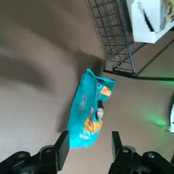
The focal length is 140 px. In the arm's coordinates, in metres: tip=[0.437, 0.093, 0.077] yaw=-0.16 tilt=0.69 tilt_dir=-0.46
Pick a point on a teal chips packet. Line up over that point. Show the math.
Teal chips packet: pixel (89, 108)
Where the gripper would land: (63, 112)
Gap right in the picture ≈ 0.024 m
Gap up in the picture ≈ 0.012 m
Picture right, in the arm's axes = (cos(yaw), sin(yaw)) = (cos(-0.16), sin(-0.16)) = (0.987, -0.159)
Picture up, in the arm's axes = (-sin(yaw), cos(yaw)) = (0.159, 0.987)
Move = gap right × picture right + gap up × picture up = 0.024 × (0.987, -0.159) + 0.012 × (0.159, 0.987) = (0.026, 0.008) m
New position = tip + move = (0.437, 0.093) + (0.026, 0.008) = (0.463, 0.101) m
Length of the move = √(0.026² + 0.008²) = 0.027 m
Lined up before moving (within 0.02 m)? 0.027 ≥ 0.02, so no
